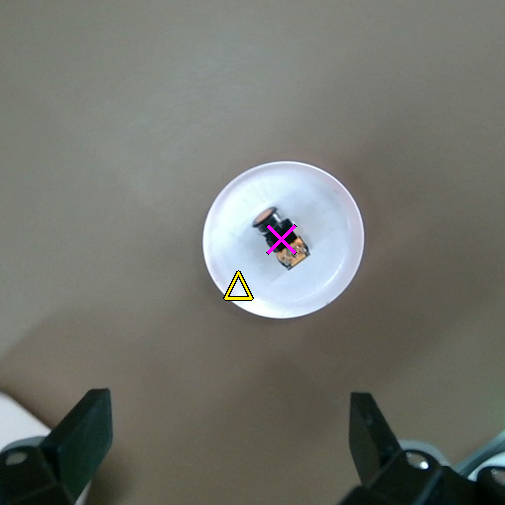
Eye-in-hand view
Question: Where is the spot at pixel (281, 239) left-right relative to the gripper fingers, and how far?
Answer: 3.6 cm right

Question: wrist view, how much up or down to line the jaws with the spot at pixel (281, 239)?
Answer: 4.2 cm up

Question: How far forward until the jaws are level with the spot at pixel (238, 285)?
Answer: 32.9 cm

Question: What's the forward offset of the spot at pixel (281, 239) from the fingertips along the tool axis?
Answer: 29.8 cm

